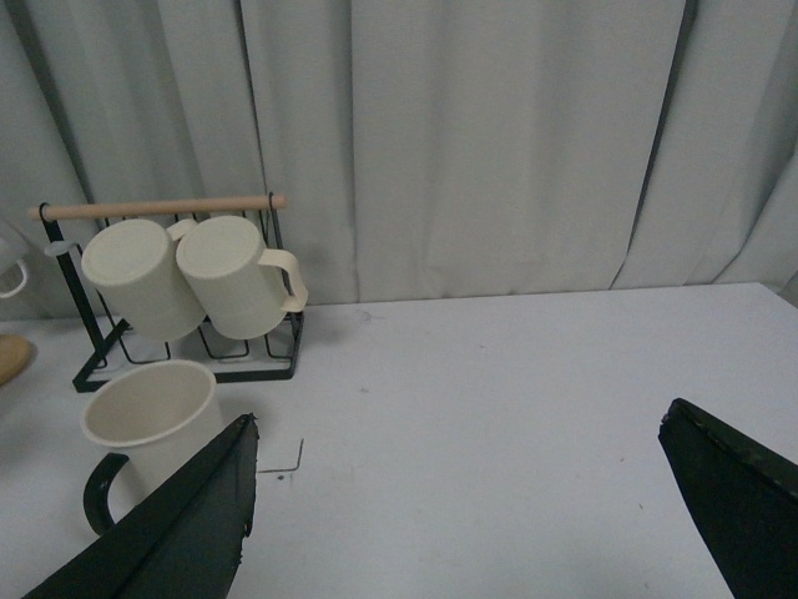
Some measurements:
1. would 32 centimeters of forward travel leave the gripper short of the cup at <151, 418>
no
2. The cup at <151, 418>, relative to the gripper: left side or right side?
left
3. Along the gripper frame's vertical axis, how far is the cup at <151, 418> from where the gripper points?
down 22.1 centimeters
